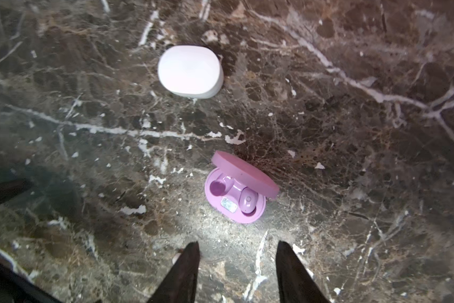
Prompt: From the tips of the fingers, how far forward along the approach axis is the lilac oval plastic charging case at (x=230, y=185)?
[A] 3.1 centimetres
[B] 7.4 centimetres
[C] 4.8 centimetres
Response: B

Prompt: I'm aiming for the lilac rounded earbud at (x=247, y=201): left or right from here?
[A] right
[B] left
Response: A

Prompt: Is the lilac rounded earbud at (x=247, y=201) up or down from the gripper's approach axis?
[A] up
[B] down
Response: B

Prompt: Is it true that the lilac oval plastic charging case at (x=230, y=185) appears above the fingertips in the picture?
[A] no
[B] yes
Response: B

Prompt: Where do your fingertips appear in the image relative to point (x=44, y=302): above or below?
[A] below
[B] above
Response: B

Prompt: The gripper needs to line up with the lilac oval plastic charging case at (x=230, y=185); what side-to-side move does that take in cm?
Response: Left: 0.4 centimetres.

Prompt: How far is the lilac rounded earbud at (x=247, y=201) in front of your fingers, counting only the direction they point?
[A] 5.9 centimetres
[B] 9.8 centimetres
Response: A

